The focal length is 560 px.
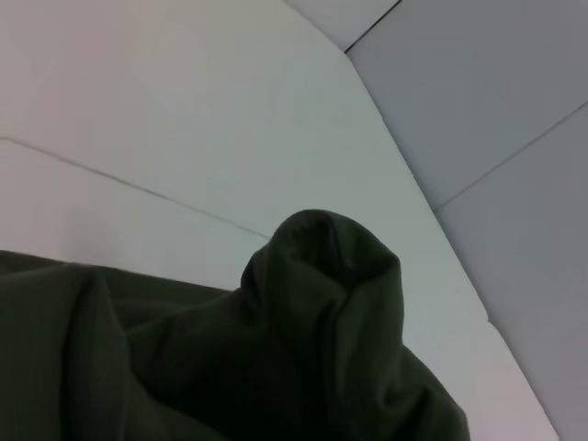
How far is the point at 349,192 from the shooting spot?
2.095 feet

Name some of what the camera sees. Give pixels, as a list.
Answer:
- shirt (312, 349)

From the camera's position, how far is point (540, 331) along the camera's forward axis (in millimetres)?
742

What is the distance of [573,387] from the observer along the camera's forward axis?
27.70 inches

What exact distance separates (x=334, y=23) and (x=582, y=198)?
50.7 cm

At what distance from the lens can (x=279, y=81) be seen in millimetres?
683

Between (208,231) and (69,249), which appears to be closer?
(69,249)

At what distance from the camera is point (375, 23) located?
101.5cm

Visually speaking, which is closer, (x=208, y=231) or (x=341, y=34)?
(x=208, y=231)

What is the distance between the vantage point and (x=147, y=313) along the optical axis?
28.5 centimetres

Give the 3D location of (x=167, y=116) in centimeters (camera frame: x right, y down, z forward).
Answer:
(-9.2, -8.3, 42.9)

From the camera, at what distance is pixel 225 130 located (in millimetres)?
491

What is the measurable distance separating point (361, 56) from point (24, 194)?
2.772 feet

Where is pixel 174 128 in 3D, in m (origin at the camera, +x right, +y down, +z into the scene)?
(-0.086, -0.073, 0.426)

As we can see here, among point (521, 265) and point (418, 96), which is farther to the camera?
point (418, 96)

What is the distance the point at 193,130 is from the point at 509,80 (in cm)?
58.2

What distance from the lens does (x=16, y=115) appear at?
0.31m

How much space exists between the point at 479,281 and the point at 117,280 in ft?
2.09
